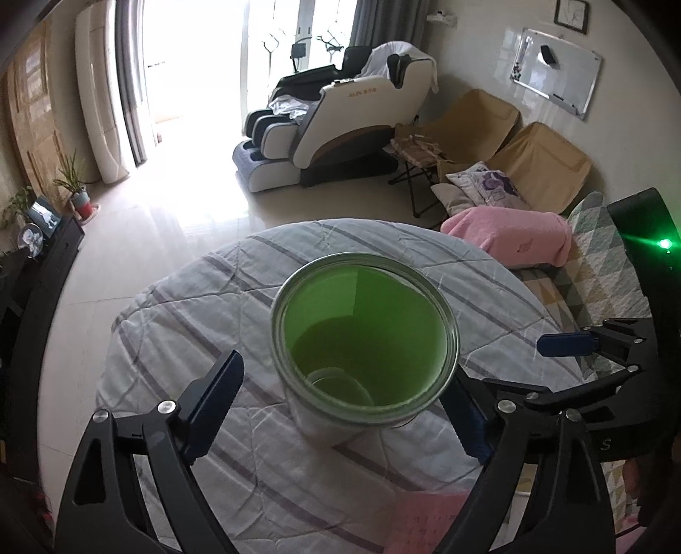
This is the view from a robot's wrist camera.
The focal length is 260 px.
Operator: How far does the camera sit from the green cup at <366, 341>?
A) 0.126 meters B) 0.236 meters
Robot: A)
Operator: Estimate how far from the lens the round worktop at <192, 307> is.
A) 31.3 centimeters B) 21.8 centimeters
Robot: B)
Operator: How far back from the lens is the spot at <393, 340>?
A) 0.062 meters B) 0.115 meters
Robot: B)
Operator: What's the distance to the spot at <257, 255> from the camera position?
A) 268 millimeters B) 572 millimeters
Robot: A)
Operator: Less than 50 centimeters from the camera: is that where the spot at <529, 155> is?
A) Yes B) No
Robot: B)
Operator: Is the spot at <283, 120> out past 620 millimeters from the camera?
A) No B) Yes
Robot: B)
